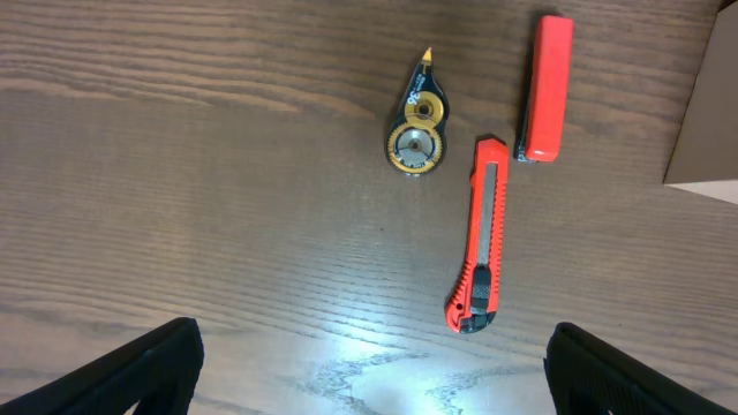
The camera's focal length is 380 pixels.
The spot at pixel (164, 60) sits 0.312 m from the camera.
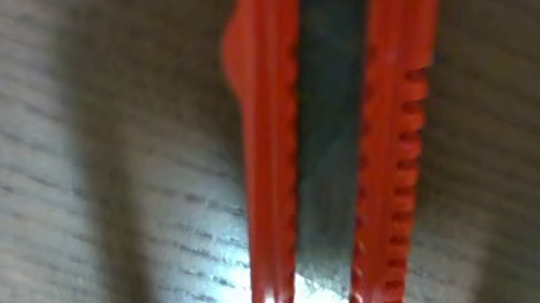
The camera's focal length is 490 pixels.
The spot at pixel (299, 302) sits 0.082 m from the camera.
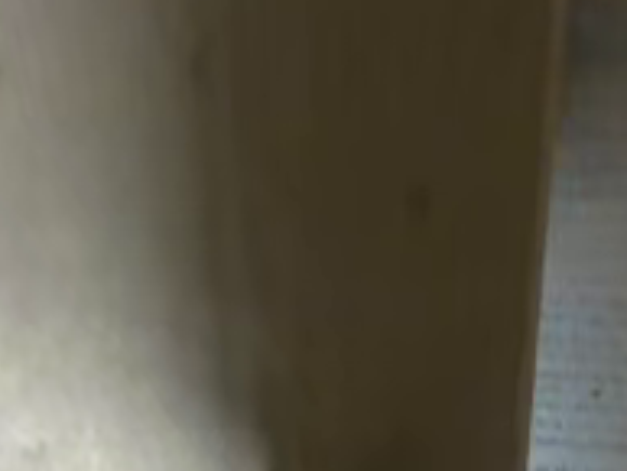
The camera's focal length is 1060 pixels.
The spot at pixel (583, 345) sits 0.196 m from the camera.
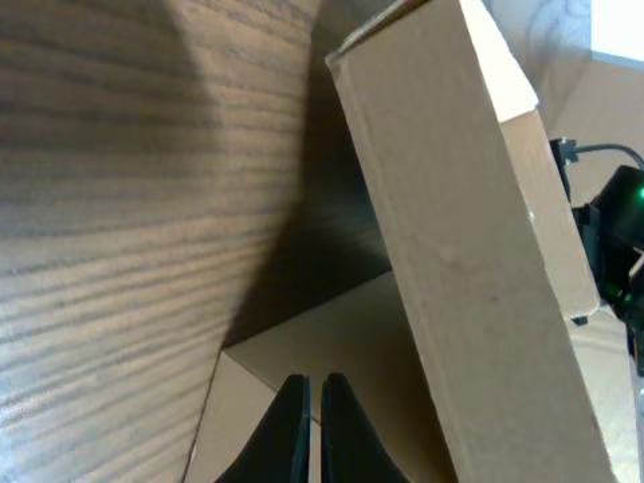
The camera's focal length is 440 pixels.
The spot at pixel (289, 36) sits 0.124 m from the camera.
